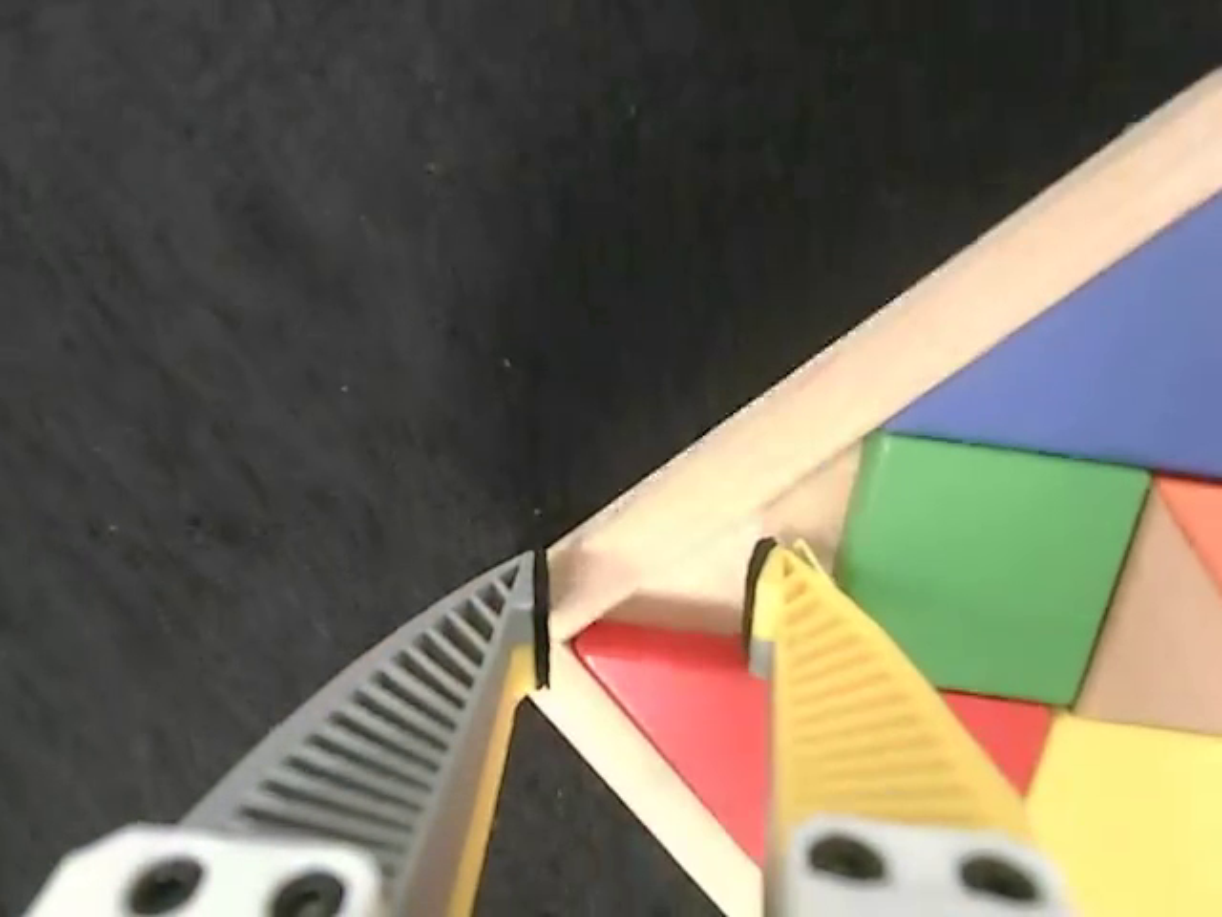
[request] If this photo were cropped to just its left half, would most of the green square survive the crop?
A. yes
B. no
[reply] B
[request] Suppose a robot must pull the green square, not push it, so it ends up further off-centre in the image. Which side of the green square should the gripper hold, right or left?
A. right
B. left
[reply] A
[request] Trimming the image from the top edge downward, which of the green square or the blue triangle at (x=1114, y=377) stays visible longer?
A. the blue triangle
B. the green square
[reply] B
